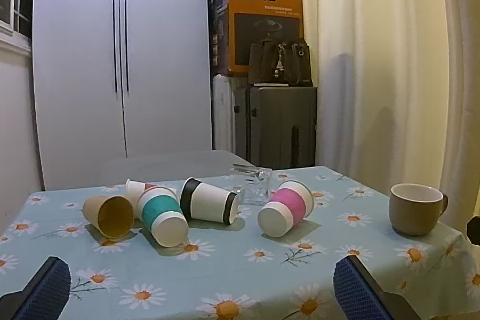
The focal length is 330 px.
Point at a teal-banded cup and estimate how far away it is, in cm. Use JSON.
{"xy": [159, 209], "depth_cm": 50.4}
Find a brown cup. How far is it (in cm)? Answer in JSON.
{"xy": [417, 207], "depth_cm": 44.7}
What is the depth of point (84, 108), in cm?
172.6
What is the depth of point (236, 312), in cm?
35.1
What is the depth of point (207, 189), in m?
0.576
